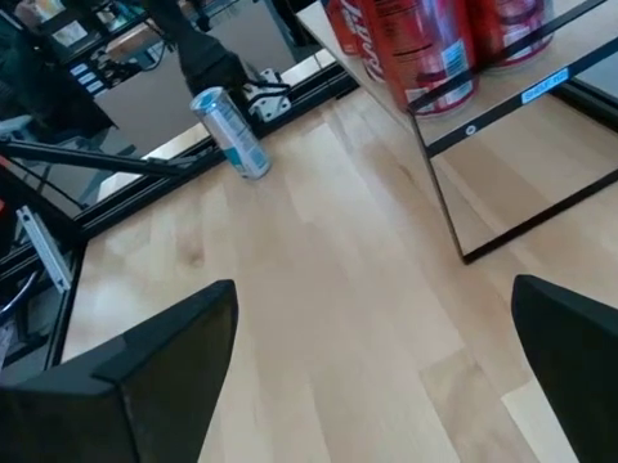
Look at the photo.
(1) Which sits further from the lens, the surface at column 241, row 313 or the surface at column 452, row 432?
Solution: surface at column 241, row 313
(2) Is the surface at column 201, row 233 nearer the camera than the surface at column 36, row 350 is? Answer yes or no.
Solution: Yes.
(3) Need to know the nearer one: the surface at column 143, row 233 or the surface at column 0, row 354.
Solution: surface at column 143, row 233
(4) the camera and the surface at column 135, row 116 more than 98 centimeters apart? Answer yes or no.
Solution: Yes.
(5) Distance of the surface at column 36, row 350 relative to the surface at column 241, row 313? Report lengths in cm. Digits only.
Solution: 201.3
